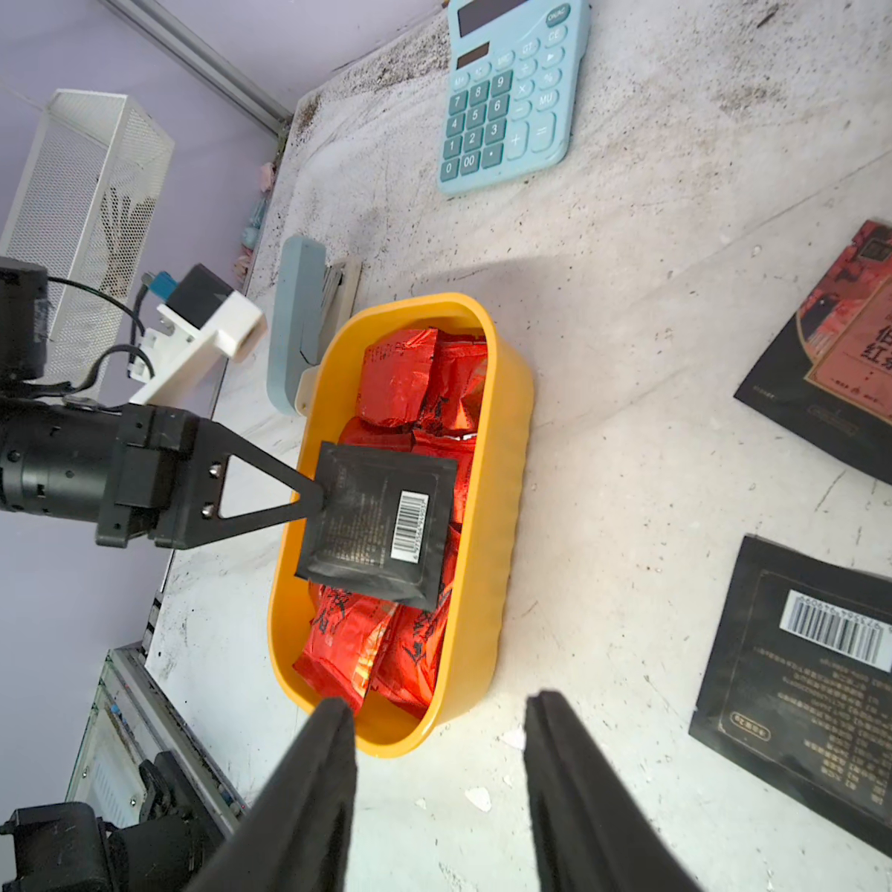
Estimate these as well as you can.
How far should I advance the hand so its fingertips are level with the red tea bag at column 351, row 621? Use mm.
161 mm
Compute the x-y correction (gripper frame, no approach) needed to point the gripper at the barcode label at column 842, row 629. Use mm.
right 162 mm, then down 67 mm
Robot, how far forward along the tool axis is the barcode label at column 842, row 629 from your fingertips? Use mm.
85 mm
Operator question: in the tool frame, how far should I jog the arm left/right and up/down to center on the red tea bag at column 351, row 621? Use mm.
left 52 mm, then down 140 mm
